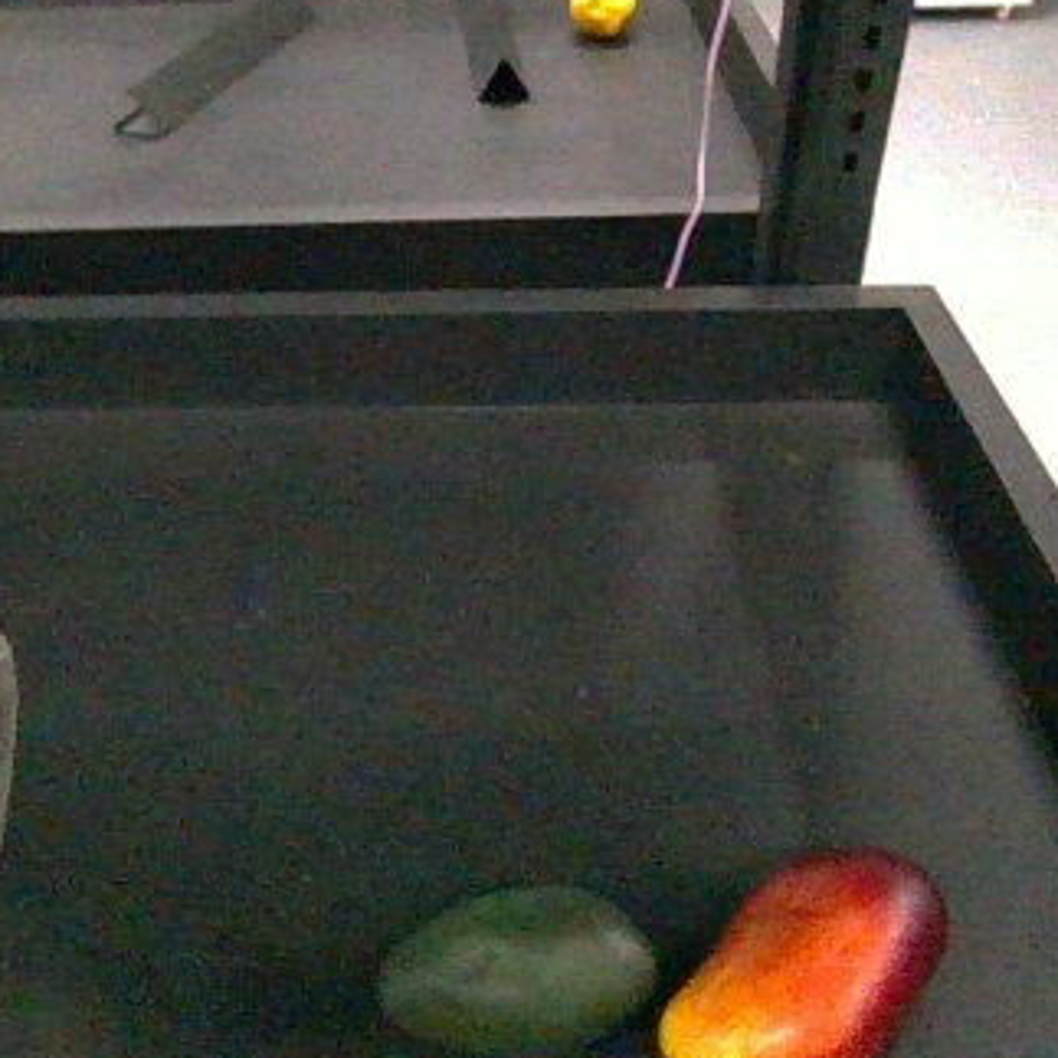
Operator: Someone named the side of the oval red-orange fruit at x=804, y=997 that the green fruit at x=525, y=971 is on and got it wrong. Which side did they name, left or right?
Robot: right
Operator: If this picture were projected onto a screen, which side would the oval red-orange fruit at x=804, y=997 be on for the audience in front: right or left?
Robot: right
